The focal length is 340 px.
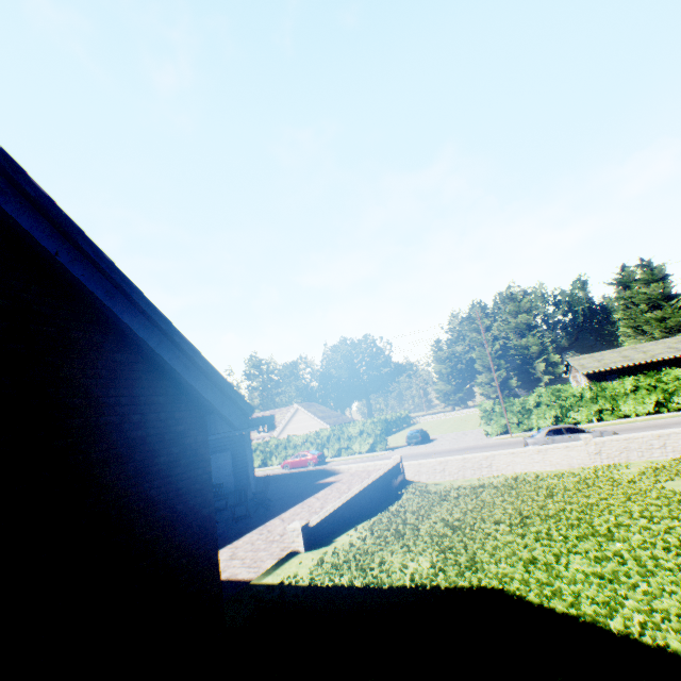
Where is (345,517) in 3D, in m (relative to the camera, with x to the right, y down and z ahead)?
(0.16, 5.82, 11.19)

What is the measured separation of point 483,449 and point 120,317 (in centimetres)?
2867

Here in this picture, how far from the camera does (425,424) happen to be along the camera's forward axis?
230ft

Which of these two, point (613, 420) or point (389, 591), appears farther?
point (613, 420)

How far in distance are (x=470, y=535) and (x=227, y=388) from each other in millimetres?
6888

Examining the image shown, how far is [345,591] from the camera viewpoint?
6355 millimetres

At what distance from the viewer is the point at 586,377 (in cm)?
4222

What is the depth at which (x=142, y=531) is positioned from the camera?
3.43 metres

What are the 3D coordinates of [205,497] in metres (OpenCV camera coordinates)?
(-1.67, 1.94, 4.21)

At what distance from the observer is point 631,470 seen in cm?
1432

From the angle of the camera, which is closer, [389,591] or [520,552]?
[389,591]

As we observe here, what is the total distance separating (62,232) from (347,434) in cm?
3923

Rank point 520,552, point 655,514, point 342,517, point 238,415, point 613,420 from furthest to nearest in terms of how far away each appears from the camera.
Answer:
point 613,420 → point 342,517 → point 655,514 → point 520,552 → point 238,415

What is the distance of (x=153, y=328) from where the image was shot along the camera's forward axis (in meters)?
3.54

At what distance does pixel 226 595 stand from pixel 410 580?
3.66 meters

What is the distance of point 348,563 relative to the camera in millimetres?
7484

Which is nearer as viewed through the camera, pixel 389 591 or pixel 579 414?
pixel 389 591

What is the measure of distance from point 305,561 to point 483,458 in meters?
13.6

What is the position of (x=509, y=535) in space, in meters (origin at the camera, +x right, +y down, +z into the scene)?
(3.66, 4.23, 7.38)

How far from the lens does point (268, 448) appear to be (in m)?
43.0

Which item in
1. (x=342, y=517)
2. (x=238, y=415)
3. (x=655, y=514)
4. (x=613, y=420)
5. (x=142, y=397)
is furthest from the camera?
(x=613, y=420)

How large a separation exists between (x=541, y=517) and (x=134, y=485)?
29.0 feet

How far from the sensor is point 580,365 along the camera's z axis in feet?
143
